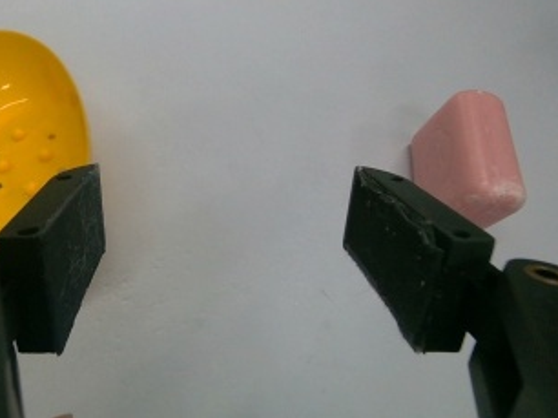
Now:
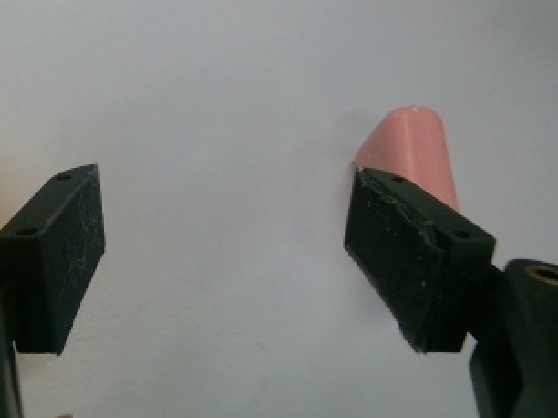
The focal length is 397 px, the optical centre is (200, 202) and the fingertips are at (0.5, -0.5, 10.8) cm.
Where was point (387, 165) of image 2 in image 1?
[448, 147]
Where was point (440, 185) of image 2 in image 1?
[504, 168]
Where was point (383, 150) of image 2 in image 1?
[445, 133]
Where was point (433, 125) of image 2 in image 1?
[495, 109]
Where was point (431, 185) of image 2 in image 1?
[493, 168]
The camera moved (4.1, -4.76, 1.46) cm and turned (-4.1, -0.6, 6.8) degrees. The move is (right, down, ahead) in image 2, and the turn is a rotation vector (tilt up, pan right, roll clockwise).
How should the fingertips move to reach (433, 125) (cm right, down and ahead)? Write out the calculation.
In image 1: (495, 109)
Lens distortion: small
With the camera's turn undone = (495, 109) rotated by (4.1, 0.6, -6.8) degrees = (493, 42)
Parallax in y = 42 - 125 = -83 px
Pixels from centre = 42 - 202 = -160 px
Depth = (focal length × move down - pixels from centre × move ahead) / parallax = (397 × (-4.76) - (-160) × 1.46) / (-83) = (-1889.72 - (-233.6)) / (-83) = -1656.12 / (-83) = 20.0 cm
Right of the camera = (x - centre x) × depth / focal length = (433 - 200) × 20.0 / 397 = 11.7 cm
Down from the camera = (y - centre y) × depth / focal length = (125 - 202) × 20.0 / 397 = -3.9 cm
From the fingertips = (right, down, depth) - fingertips = (11.7, -3.9, 20.0) - (0.5, -0.5, 10.8) = (11.2, -3.4, 9.2) cm
If I closed now, would that point be between the fingertips? no
